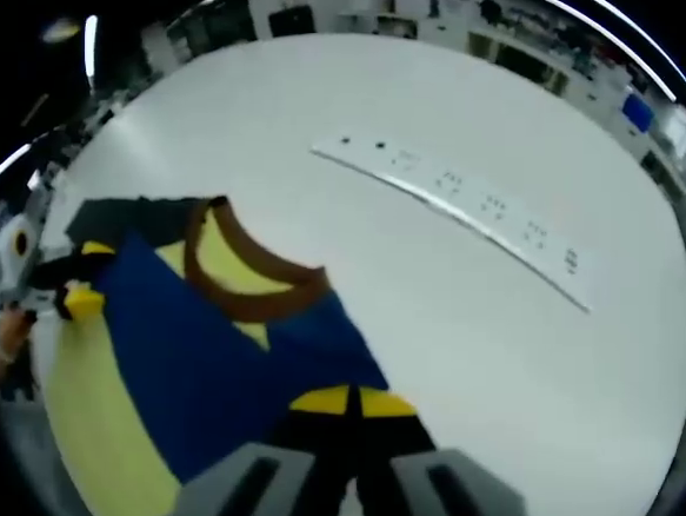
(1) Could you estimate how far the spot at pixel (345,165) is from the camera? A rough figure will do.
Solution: 0.21m.
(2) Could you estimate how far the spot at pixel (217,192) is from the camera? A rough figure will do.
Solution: 0.21m.
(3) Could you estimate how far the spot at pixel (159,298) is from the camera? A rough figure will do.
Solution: 0.15m.
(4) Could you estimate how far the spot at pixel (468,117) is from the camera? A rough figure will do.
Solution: 0.25m.
